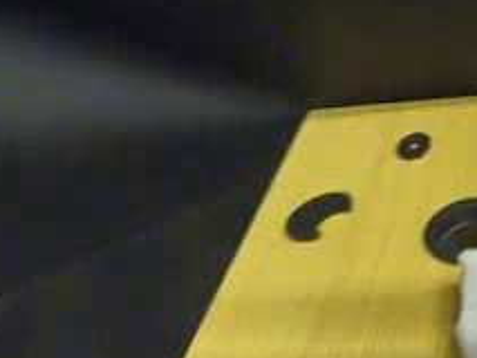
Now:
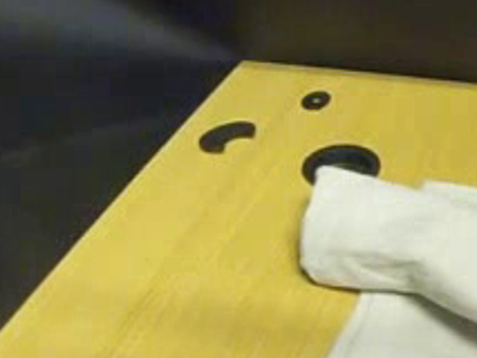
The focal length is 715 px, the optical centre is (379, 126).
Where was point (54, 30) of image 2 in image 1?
[76, 119]
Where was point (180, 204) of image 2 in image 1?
[286, 311]
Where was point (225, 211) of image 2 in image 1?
[345, 313]
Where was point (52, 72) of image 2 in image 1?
[88, 169]
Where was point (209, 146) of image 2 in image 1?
[300, 231]
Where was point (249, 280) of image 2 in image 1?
out of view
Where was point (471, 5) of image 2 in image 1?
out of view
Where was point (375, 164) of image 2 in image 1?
out of view
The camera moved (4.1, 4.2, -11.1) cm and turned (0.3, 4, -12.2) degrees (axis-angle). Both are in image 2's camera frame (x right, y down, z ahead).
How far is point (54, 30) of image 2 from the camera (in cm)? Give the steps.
In image 1: (76, 119)
Lens distortion: too large to triangulate
Depth ≈ 55.8 cm
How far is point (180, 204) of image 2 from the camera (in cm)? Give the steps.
In image 1: (286, 311)
Lens distortion: too large to triangulate
Depth ≈ 47.1 cm
